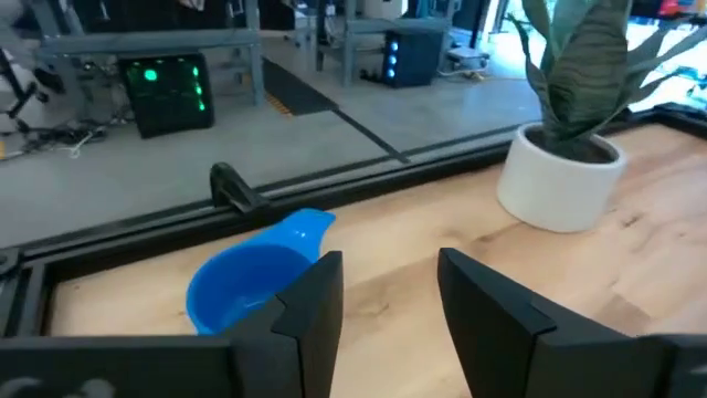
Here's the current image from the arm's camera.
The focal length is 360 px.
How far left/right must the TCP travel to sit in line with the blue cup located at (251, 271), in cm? My estimate is 8.2 centimeters left.
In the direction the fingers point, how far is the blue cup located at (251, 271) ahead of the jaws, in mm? Close to 115 millimeters.
